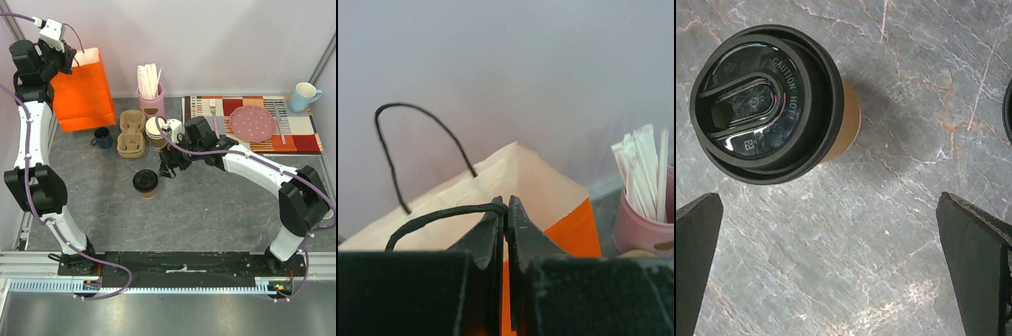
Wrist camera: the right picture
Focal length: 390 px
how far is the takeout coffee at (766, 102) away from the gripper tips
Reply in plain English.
Roughly 8cm.
